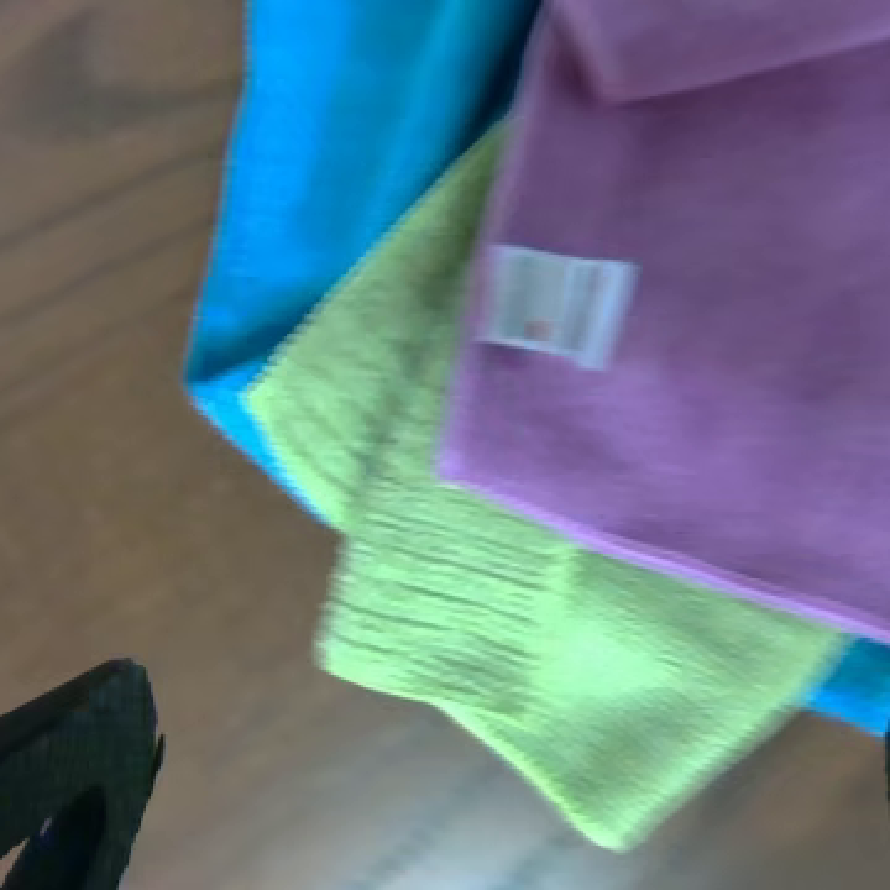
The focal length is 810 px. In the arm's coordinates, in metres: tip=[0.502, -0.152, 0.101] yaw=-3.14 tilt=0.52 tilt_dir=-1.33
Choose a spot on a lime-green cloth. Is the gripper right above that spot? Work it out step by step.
Lime-green cloth: pixel (619, 676)
Where the gripper would land: (567, 629)
Offset right in the image ≈ 0.012 m
Offset up in the image ≈ -0.010 m
Image right, in the arm's axes = (cos(yaw), sin(yaw)) = (cos(-3.14), sin(-3.14)) = (-1.000, -0.002)
Image up, in the arm's axes = (-sin(yaw), cos(yaw)) = (0.002, -1.000)
Move = offset right × image right + offset up × image up = 0.012 × (-1.000, -0.002) + (-0.010) × (0.002, -1.000) = (-0.012, 0.010) m
Goal = tip + move = (0.502, -0.152) + (-0.012, 0.010) = (0.490, -0.142) m
Length of the move = √((-0.012)² + 0.010²) = 0.016 m
Lined up (within 0.02 m)? 0.016 < 0.02, so yes
